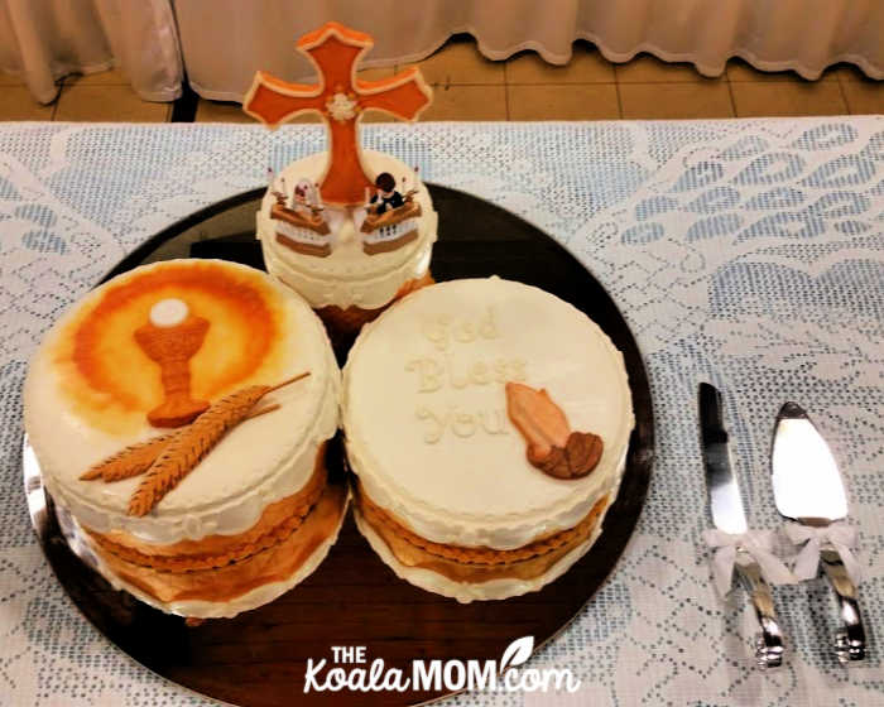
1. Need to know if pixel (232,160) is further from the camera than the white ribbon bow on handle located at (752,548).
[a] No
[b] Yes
[b] Yes
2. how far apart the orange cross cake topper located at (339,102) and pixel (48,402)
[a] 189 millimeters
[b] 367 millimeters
[b] 367 millimeters
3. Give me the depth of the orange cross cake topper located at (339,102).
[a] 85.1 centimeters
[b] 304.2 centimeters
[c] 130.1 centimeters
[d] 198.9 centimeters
[c] 130.1 centimeters
